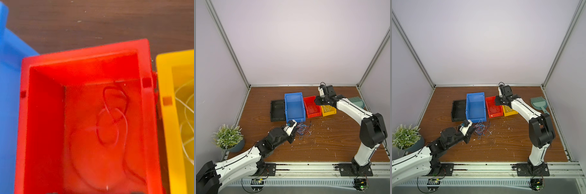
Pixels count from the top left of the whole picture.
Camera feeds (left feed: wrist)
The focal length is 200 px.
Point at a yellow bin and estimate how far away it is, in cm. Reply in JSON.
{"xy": [166, 128], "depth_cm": 15.0}
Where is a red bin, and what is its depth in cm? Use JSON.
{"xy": [38, 128], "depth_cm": 19.8}
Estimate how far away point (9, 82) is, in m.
0.187
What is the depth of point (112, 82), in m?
0.247
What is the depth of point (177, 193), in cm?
13.9
